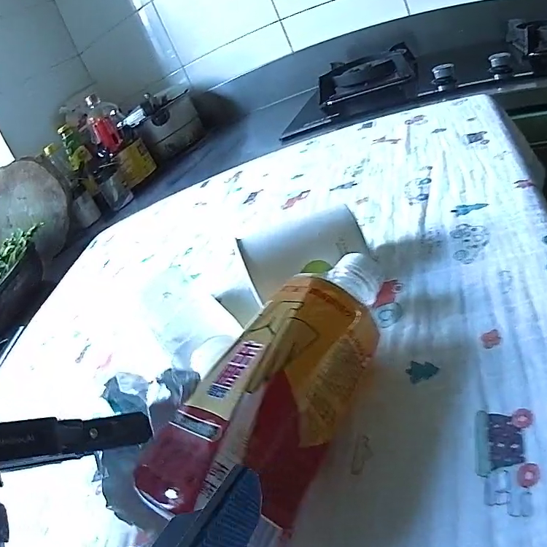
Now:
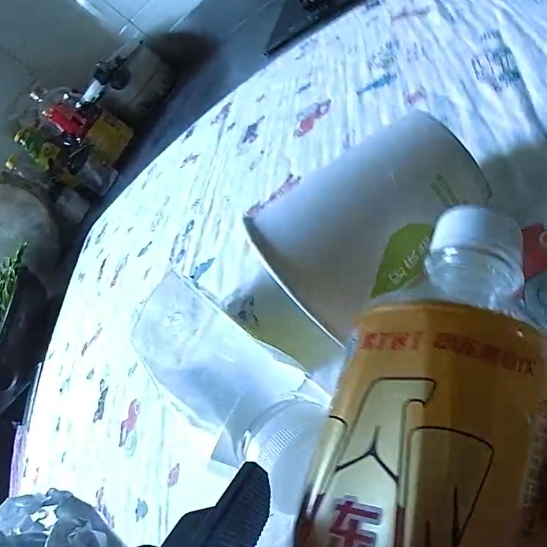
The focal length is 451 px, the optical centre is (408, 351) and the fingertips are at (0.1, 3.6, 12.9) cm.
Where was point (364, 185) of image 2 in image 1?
[301, 234]
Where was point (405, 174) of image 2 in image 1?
[324, 234]
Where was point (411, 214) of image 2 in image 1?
[322, 256]
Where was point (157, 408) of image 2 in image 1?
[130, 358]
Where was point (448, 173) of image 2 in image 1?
[347, 239]
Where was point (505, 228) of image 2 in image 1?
[371, 266]
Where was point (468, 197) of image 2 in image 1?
[356, 251]
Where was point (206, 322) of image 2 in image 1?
[190, 302]
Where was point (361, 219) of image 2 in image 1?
[295, 250]
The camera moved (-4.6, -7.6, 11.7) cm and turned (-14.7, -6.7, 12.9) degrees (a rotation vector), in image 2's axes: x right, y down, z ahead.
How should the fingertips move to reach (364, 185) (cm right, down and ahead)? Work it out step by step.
In image 1: (301, 234)
Lens distortion: small
With the camera's turn undone = (301, 234) rotated by (14.7, 6.7, -12.9) degrees = (309, 129)
Shift in y = 129 − 185 = -56 px
Pixels from centre = 129 − 351 = -222 px
Depth = (focal length × move down − pixels from centre × move ahead) / shift = (451 × (-7.6) − (-222) × 11.7) / (-56) = (-3427.6 − (-2597.4)) / (-56) = -830.2 / (-56) = 14.8 cm
Right of the camera ≈ -1.5 cm
Down from the camera ≈ -5.7 cm
From the fingertips = (right, down, depth) − fingertips = (-1.5, -5.7, 14.8) − (0.1, 3.6, 12.9) = (-1.6, -9.3, 1.9) cm
Would the fingertips close on that exact spot? no
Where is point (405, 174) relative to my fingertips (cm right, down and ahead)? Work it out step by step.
In image 1: (324, 234)
Lens distortion: too large to triangulate
Depth by eye ≈ 15.2 cm
Right of the camera ≈ -0.1 cm
Down from the camera ≈ -6.3 cm
From the fingertips = (right, down, depth) − fingertips = (-0.1, -6.3, 15.2) − (0.1, 3.6, 12.9) = (-0.2, -9.9, 2.3) cm
Would the fingertips close on that exact spot? no
